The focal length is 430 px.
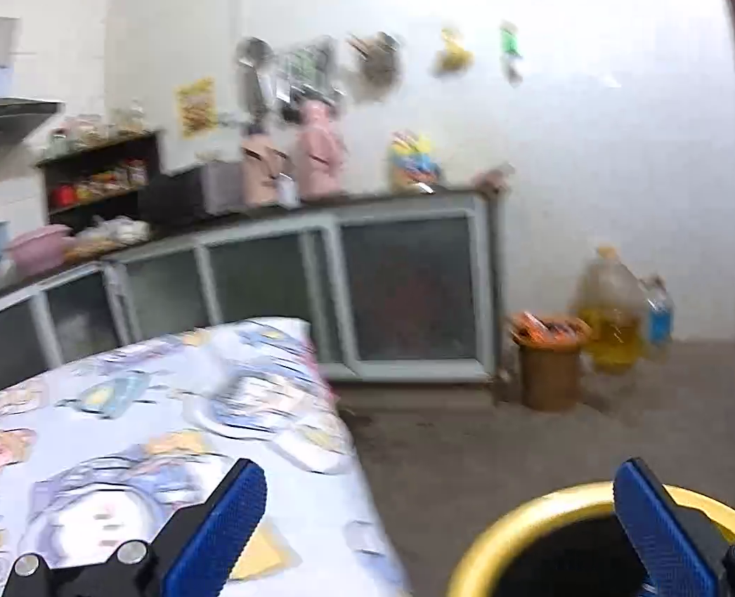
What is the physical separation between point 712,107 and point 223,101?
2330mm

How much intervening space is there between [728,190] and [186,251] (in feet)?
7.56

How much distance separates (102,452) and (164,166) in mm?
2245

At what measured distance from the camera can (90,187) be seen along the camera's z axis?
2.15m

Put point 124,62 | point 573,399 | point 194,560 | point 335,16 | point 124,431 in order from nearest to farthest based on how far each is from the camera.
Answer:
point 194,560
point 124,431
point 573,399
point 335,16
point 124,62

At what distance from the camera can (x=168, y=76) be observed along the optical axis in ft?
6.87

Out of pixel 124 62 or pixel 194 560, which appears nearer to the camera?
pixel 194 560

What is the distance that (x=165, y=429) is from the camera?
0.46 metres

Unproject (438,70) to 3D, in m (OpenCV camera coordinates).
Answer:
(0.264, -0.989, 1.662)

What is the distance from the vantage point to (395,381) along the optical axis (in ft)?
4.80

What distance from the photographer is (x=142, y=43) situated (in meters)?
2.10

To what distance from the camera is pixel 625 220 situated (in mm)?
1561

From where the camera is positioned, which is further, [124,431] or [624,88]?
[624,88]

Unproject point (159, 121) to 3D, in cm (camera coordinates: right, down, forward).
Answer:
(-126.0, -104.9, 218.7)

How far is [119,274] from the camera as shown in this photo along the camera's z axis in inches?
71.92

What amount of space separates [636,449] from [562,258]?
0.92 metres

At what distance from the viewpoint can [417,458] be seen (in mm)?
1195

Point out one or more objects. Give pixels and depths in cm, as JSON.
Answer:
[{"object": "brown bucket", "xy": [549, 366], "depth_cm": 127.0}, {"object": "yellow-rimmed black trash bin", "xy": [490, 556], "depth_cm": 28.2}]
